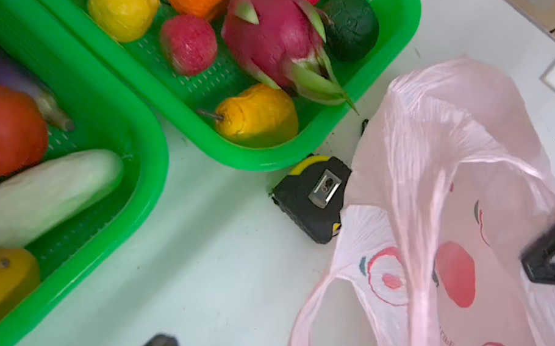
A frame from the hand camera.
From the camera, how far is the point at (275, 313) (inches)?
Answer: ~15.2 inches.
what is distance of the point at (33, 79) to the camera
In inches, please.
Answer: ~16.2 inches.
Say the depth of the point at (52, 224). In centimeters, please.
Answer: ~37.2 centimeters.
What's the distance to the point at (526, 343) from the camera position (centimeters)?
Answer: ~23.3 centimeters.
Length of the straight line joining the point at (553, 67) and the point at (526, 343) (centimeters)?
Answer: ~15.7 centimeters.
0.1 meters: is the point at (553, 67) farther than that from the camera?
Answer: Yes.
